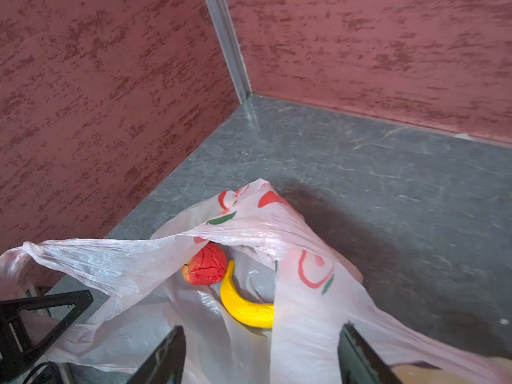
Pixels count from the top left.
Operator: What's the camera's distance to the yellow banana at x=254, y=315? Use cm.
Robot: 33.3
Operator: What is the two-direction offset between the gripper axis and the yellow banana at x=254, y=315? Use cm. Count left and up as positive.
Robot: 0.3, -19.0
